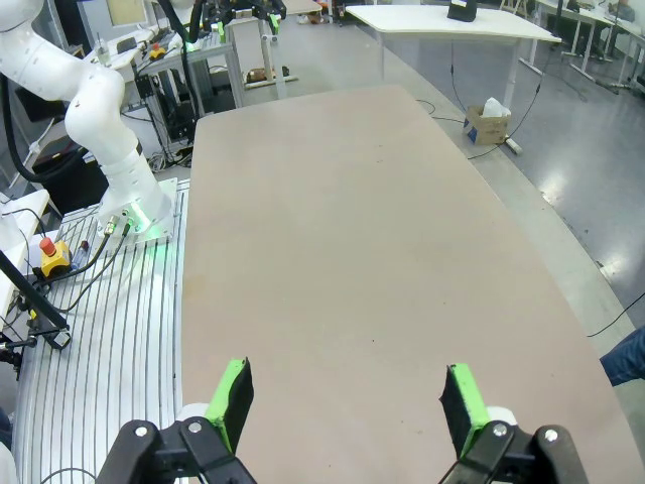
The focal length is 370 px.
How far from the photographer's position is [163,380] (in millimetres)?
609

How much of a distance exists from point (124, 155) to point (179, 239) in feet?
0.81

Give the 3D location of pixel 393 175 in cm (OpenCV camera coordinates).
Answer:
(14.4, -15.9, 71.3)

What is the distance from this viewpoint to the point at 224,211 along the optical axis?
0.68 metres

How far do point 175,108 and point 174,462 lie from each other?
274.6 cm

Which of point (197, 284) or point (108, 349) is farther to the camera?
point (108, 349)

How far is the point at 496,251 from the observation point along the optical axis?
56.9 centimetres

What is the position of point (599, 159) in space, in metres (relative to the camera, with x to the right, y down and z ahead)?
(2.173, -0.741, 2.187)

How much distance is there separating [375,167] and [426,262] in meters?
0.26

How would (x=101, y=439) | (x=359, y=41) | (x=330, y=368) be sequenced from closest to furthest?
(x=330, y=368) → (x=101, y=439) → (x=359, y=41)

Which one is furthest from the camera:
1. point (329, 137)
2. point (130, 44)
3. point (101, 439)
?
point (130, 44)

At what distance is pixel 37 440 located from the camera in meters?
0.51

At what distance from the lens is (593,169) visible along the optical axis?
82.95 inches

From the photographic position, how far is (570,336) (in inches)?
17.81

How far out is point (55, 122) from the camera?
138.80 inches

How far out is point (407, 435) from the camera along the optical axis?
0.40m

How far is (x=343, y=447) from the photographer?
39.8cm

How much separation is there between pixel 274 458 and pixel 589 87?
472.6 cm

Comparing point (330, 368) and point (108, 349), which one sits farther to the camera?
point (108, 349)

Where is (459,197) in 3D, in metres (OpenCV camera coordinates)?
(0.264, -0.110, 0.662)

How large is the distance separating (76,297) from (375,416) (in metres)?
0.75

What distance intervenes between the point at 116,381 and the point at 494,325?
688mm

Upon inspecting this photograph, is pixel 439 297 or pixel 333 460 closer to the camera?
pixel 333 460
